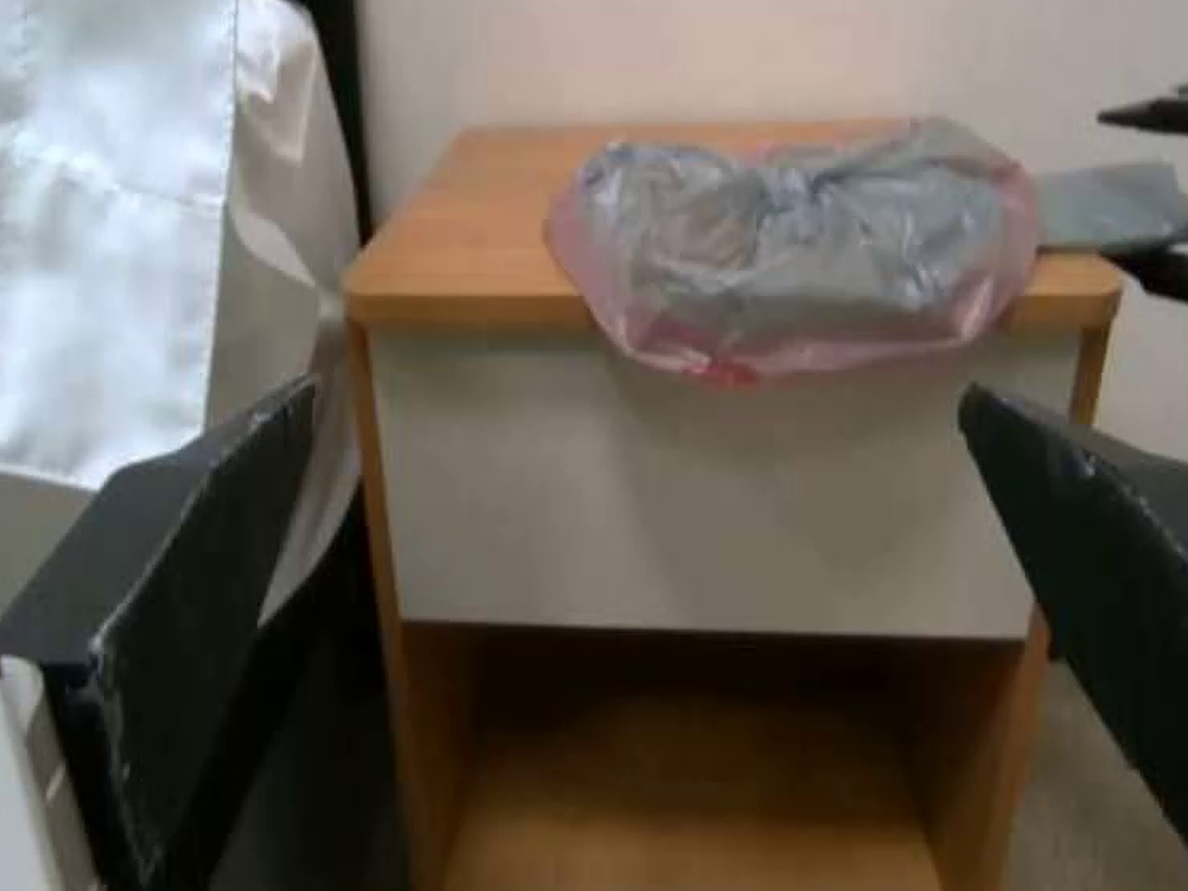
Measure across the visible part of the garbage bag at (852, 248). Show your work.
Real span ~ 23.3 cm
Edges: (562, 270), (1038, 235)
Apparent span = sqrt((1038 - 562)**2 + (270 - 235)**2) = 477 px
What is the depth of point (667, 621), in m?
0.44
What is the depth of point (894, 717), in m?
0.66
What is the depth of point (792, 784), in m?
0.63
